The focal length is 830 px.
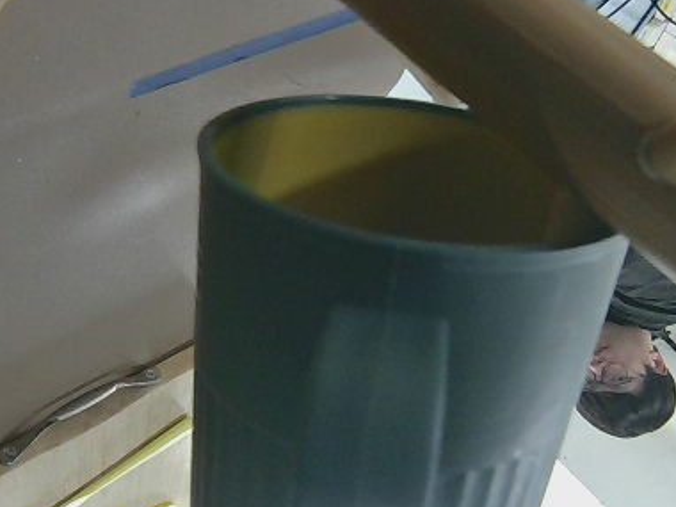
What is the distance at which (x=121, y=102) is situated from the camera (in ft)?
1.260

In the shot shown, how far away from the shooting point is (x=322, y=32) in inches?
17.88

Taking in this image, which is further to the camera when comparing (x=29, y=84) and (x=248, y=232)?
(x=29, y=84)

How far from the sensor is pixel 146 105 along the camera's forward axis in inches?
15.64

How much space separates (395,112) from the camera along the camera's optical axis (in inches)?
6.43

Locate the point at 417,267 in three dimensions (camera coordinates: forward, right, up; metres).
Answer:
(0.118, 0.011, -0.002)

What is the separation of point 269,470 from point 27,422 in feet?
1.420

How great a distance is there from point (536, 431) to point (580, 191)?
42 mm

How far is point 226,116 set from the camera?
5.93 inches

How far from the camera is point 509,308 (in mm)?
123

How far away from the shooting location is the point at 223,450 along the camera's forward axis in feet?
0.492

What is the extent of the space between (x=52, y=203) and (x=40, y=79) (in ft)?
0.252

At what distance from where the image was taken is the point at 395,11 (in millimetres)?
140

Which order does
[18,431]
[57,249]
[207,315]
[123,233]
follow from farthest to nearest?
1. [18,431]
2. [123,233]
3. [57,249]
4. [207,315]

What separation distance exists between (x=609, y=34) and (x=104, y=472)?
22.76 inches

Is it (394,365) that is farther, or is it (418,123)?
(418,123)

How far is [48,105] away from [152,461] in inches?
15.53

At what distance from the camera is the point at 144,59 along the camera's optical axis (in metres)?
0.375

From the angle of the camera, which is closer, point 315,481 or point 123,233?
point 315,481

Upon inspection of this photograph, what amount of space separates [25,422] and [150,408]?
0.323 ft

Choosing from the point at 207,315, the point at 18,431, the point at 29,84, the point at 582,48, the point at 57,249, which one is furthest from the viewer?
the point at 18,431

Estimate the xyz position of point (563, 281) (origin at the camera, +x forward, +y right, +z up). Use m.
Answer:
(0.125, 0.034, -0.004)

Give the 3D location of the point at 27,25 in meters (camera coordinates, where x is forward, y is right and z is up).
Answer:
(0.319, -0.120, 0.088)
